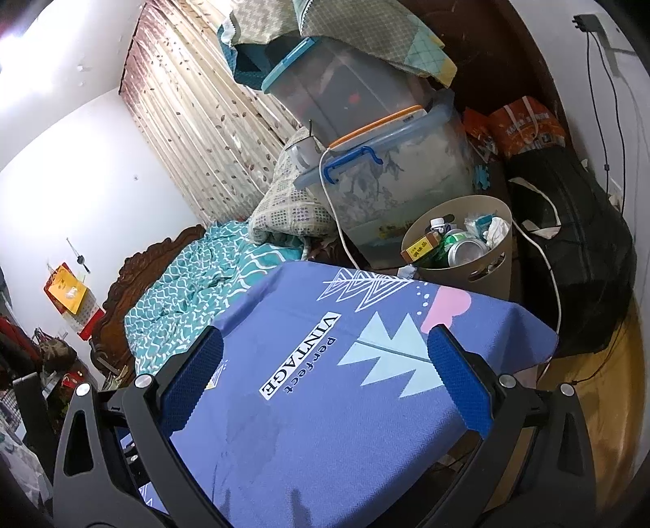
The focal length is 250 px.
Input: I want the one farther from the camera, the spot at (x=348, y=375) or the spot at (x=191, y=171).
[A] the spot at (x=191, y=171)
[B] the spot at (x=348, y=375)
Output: A
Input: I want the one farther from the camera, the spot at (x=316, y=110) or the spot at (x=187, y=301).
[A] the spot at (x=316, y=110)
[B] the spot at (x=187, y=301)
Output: B
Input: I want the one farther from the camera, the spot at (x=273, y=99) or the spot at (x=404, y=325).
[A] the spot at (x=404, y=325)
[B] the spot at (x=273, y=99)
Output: B
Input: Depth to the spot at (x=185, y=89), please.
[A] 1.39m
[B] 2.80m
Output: A
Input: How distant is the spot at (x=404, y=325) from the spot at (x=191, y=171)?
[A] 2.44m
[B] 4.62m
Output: A
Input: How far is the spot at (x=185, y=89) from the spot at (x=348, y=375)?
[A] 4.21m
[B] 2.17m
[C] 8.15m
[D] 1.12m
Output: B
